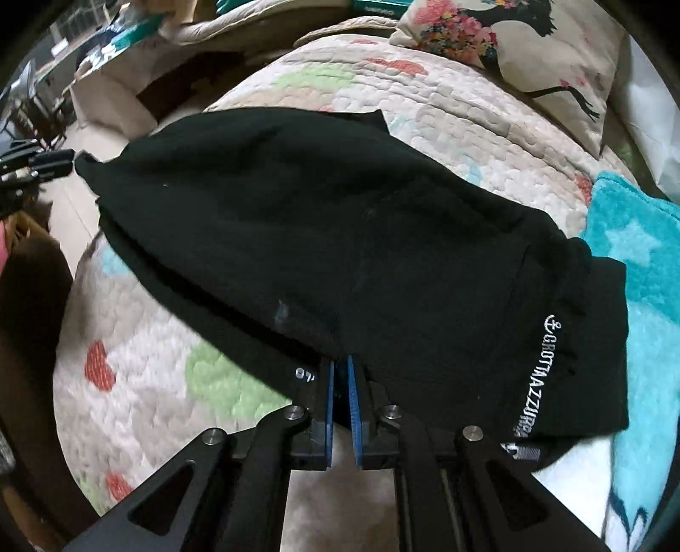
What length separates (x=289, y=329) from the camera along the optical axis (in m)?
0.135

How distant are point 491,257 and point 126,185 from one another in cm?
30.5

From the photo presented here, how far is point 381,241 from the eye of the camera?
0.150 m

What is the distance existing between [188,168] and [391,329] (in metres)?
0.184

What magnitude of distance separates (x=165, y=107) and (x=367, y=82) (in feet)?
3.605

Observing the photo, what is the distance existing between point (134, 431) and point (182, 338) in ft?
0.271

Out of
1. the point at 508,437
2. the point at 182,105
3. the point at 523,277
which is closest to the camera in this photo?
the point at 508,437

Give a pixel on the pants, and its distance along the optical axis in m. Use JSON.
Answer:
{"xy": [340, 238], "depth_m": 0.152}

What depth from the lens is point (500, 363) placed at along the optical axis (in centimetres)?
12.3

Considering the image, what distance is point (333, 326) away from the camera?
0.136 m

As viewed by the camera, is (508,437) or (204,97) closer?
(508,437)

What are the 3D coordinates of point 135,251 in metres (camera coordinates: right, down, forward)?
(-0.161, -0.034, 0.163)

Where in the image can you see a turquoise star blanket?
[629,263]

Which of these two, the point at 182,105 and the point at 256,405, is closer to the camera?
the point at 256,405

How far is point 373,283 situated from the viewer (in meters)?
0.144

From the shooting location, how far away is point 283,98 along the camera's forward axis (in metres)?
0.219

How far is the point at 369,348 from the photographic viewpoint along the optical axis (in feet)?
0.432

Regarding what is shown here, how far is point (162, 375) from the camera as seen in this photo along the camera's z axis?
0.138 m

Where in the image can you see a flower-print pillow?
(510, 47)

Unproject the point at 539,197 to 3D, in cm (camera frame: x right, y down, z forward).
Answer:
(19.5, -9.1, 18.2)
